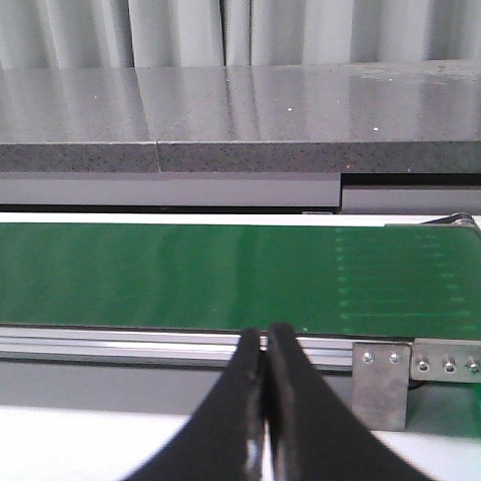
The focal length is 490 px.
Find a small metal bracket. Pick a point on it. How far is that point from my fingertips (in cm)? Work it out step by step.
Where the fingertips would meet: at (272, 363), depth ≈ 11.7 cm
Small metal bracket: at (380, 363), depth ≈ 29.3 cm
Ahead = object depth − fingertip depth = 29.3 − 11.7 = 17.6 cm
Right of the fingertips ≈ 6.5 cm
Down from the fingertips ≈ 4.7 cm
Total distance = √(ahead² + right² + down²) = √(17.6² + 6.5² + 4.7²) = 19.3 cm
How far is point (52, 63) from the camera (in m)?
1.082
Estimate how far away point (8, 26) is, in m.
1.014
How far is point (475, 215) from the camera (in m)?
0.592
